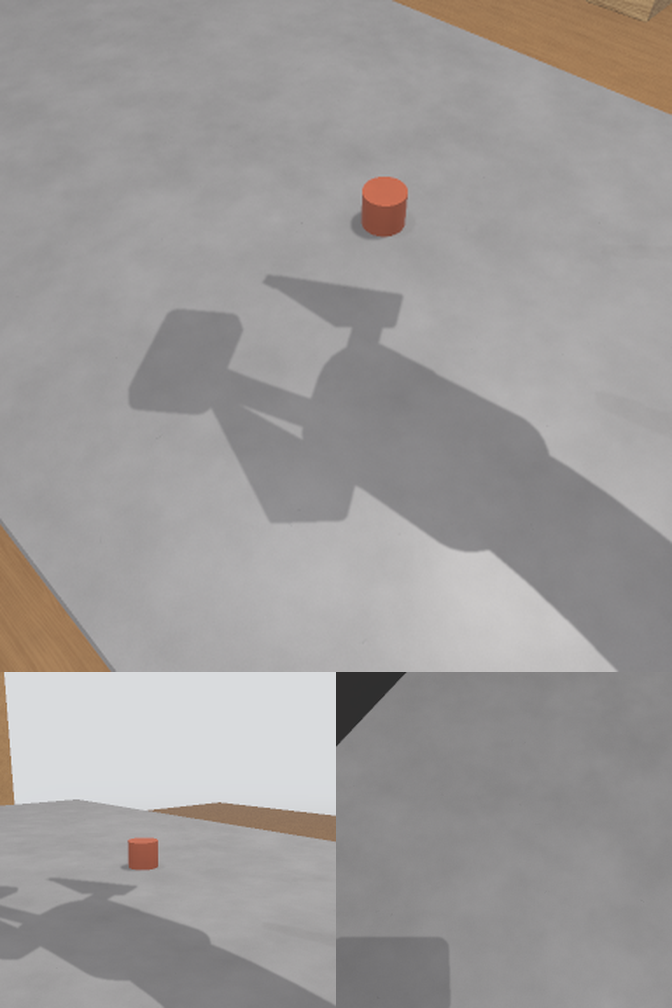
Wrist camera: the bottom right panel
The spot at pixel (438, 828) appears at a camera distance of 49 cm.
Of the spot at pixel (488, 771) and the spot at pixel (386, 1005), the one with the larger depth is the spot at pixel (488, 771).
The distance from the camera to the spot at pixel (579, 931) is 44 cm.
